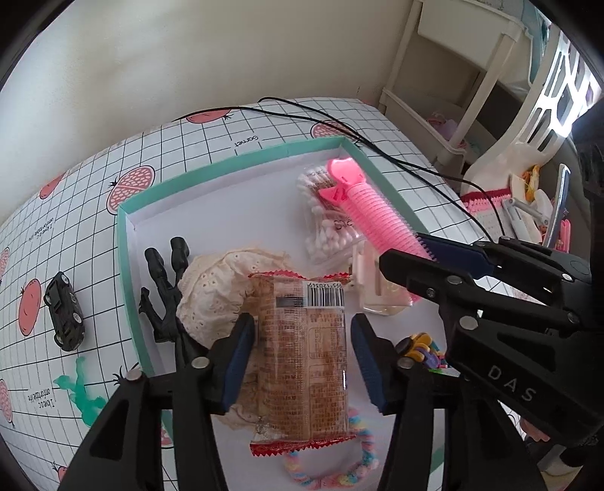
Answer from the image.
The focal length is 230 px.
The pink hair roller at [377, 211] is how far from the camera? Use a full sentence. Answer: The pink hair roller at [377, 211] appears at a camera distance of 132 mm.
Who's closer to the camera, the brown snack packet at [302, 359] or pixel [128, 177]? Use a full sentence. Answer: Depth-wise, of the brown snack packet at [302, 359] and pixel [128, 177], the nearer is the brown snack packet at [302, 359].
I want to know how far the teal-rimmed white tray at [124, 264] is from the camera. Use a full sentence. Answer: The teal-rimmed white tray at [124, 264] appears at a camera distance of 134 mm.
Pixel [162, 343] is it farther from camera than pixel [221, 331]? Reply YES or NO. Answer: YES
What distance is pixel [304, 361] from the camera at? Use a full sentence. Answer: The range from the camera to pixel [304, 361] is 97 mm.
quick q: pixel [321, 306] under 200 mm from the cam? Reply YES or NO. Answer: YES
